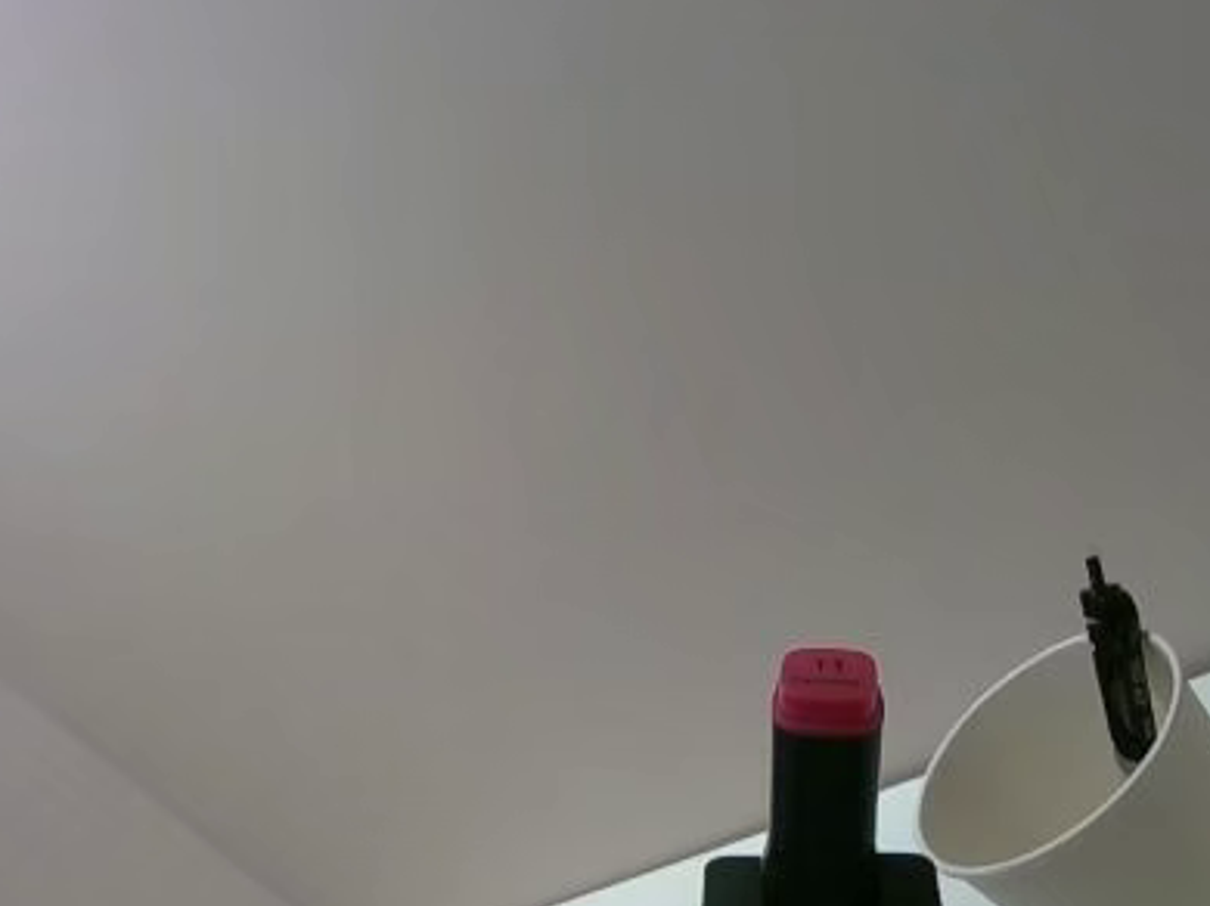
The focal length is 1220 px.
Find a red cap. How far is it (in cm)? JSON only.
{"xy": [826, 702], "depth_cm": 14.9}
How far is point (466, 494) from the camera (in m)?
0.599
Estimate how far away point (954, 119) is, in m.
0.394
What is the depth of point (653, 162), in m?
0.442
